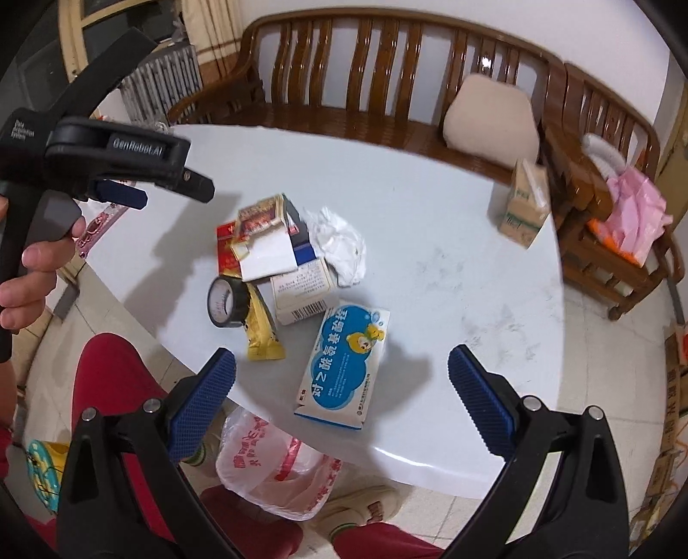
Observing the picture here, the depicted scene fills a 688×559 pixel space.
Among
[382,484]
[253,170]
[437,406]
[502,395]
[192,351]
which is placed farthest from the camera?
[382,484]

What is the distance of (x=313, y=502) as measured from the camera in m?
0.378

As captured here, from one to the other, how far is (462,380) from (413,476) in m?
0.159

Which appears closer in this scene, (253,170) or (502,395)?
(502,395)

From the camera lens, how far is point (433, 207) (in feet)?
1.200

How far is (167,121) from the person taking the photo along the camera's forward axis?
0.930 metres

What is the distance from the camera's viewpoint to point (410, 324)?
26.3cm

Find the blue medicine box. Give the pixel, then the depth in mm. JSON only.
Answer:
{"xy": [344, 366], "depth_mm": 218}

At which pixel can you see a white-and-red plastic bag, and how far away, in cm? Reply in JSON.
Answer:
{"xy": [275, 464], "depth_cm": 53.1}

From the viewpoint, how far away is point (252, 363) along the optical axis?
24.1 centimetres

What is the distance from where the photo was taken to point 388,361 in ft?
0.793

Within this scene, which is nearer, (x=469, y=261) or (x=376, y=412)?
(x=376, y=412)

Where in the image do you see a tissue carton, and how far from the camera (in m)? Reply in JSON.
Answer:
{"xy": [524, 206], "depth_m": 0.272}

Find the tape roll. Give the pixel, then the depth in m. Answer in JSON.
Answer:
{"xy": [227, 301], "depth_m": 0.249}

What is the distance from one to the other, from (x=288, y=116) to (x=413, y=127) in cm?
61.1

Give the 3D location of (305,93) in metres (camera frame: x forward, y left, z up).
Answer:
(1.206, 0.214, 1.014)

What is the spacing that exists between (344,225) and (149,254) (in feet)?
0.994

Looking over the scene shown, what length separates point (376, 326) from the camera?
9.47 inches

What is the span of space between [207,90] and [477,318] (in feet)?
4.688

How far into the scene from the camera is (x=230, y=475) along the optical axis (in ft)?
1.291

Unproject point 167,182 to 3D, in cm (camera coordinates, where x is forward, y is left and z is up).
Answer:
(11.6, 9.8, 5.2)
